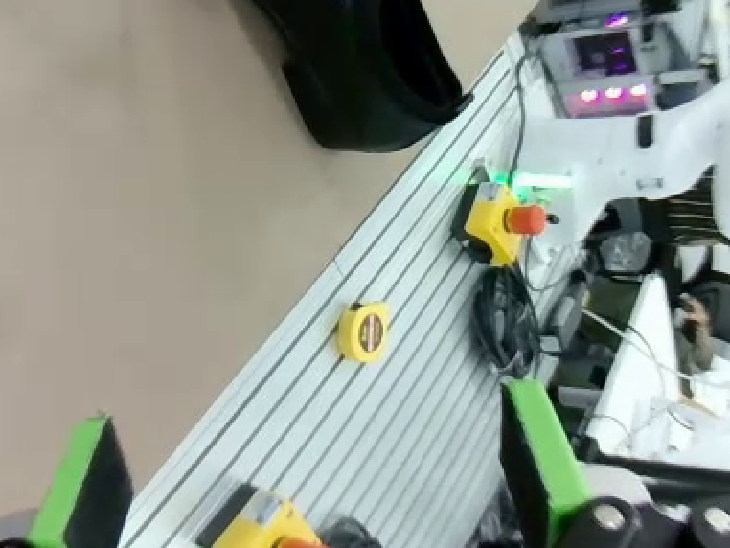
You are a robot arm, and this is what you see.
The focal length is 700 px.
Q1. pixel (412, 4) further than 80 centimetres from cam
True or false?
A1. False.

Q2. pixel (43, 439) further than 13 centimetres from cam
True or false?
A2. True.

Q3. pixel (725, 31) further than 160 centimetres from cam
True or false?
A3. True.

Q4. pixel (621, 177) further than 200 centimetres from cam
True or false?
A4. False.

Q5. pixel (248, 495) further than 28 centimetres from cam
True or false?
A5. True.

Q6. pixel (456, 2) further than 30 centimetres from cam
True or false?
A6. True.

